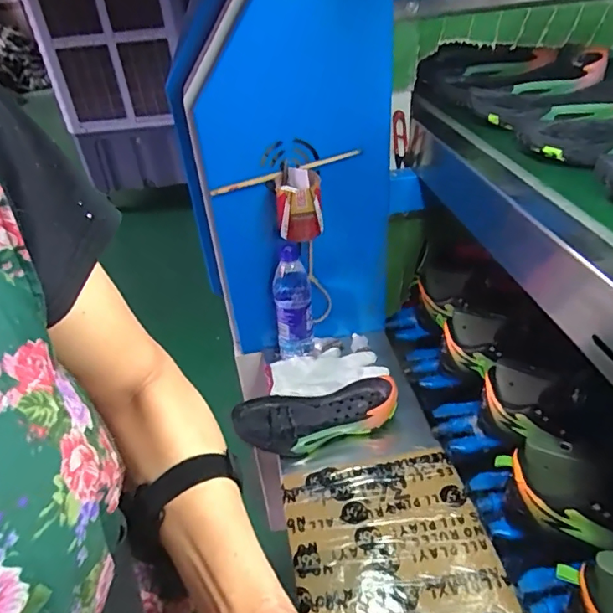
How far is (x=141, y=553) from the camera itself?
1.247 feet

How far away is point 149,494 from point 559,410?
0.571 m

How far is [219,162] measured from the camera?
0.957 meters

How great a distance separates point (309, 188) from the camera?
70.8cm

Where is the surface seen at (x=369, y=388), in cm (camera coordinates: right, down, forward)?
(10.0, 13.0, 79.6)

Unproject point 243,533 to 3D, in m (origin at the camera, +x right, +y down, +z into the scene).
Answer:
(-0.042, 0.149, 0.332)

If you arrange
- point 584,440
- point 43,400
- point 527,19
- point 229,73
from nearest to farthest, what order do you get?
point 43,400 < point 584,440 < point 527,19 < point 229,73

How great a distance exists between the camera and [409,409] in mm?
813

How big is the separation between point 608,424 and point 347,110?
583mm

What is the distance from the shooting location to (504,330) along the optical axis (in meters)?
0.796

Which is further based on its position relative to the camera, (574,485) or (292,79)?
(292,79)

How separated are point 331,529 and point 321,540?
0.060 ft

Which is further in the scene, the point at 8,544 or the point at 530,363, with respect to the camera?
the point at 530,363

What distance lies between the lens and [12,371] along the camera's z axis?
210 millimetres

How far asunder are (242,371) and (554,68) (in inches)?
29.55

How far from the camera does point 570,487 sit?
0.595 m

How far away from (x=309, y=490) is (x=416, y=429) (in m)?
0.204

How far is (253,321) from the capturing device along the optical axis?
3.086ft

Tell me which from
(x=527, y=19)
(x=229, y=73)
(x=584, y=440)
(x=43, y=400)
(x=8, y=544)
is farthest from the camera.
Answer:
(x=229, y=73)

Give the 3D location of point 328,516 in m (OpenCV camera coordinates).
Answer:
(0.029, 0.275, 0.662)

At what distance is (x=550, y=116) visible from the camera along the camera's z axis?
65.9 centimetres

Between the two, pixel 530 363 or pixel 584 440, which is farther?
pixel 530 363

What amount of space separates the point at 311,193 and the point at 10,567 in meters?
0.594
